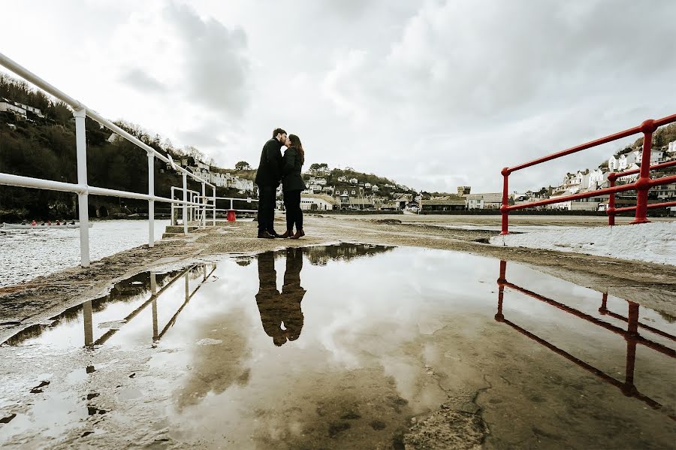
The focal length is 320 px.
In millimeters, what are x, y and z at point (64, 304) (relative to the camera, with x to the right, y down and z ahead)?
(-1346, 392, 1592)

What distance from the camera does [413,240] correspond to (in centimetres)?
508

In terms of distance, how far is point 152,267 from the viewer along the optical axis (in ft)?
8.63

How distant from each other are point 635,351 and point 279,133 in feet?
17.2

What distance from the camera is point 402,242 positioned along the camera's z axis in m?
4.92

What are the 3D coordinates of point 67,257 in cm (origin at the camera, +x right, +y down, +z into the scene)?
(-264, 32, 316)

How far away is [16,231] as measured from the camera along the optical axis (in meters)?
8.16

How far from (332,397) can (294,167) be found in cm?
488

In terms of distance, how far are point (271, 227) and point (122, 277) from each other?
3493 millimetres

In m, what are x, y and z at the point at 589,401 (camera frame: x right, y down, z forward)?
(0.67, 0.47, 0.85)

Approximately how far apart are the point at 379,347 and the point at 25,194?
27681 millimetres

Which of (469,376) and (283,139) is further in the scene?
(283,139)

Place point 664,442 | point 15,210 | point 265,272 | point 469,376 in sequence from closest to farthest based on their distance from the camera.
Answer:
point 664,442, point 469,376, point 265,272, point 15,210

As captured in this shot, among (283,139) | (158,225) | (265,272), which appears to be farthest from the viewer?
(158,225)

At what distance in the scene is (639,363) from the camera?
1065 millimetres

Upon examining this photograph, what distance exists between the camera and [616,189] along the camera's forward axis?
353 cm

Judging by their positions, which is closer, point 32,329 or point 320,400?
point 320,400

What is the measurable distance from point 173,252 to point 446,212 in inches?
1585

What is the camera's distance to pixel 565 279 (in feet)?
7.87

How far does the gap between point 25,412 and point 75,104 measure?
2.57 m

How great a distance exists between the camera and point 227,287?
206 centimetres

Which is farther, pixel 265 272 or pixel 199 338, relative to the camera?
pixel 265 272

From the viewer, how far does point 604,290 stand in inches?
81.5
